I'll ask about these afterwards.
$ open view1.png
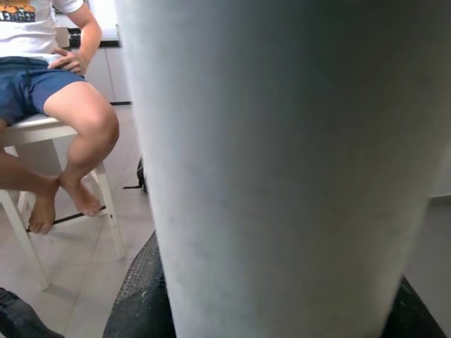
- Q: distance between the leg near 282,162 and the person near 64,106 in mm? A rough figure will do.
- 992 mm
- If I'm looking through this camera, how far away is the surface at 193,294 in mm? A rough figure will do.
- 66 mm
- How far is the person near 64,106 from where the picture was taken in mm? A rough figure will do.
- 877 mm
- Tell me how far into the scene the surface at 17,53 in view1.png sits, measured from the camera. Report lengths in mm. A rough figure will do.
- 940 mm
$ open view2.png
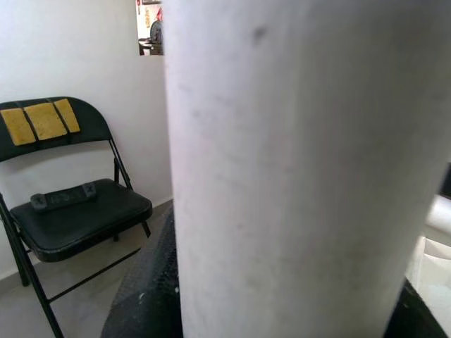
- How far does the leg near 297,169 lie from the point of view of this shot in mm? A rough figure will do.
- 52 mm
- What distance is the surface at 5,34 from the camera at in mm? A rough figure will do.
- 834 mm
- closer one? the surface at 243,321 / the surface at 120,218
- the surface at 243,321
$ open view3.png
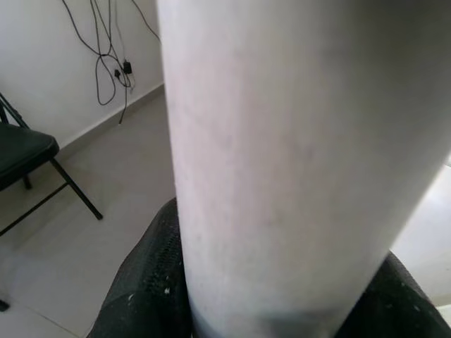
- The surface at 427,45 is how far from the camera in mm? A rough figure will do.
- 46 mm
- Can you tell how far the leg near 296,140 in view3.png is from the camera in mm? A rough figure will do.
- 50 mm
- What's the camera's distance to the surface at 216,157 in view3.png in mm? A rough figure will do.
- 55 mm
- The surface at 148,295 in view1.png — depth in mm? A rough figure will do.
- 65 mm
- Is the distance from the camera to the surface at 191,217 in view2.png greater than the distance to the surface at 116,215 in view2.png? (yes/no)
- no
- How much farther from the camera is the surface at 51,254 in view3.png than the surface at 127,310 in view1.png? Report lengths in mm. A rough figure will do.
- 886 mm
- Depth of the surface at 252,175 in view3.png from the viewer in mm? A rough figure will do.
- 54 mm
